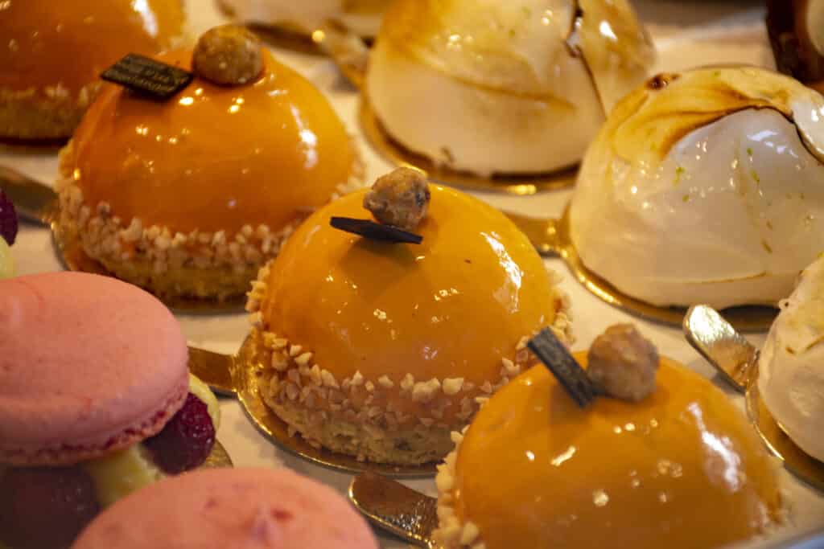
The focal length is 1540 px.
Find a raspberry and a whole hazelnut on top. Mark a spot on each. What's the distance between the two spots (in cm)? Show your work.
Raspberry: pixel (183, 439), depth ≈ 34.5 cm
Whole hazelnut on top: pixel (624, 363), depth ≈ 33.3 cm
Offset across the image ≈ 9.9 cm
Depth offset = 34.5 - 33.3 = 1.2 cm
Straight-line distance = √(offset across the image² + depth offset²) = √(9.9² + 1.2²) = 10.0 cm
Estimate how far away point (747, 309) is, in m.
0.480
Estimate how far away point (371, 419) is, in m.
0.407
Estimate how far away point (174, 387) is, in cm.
34.1
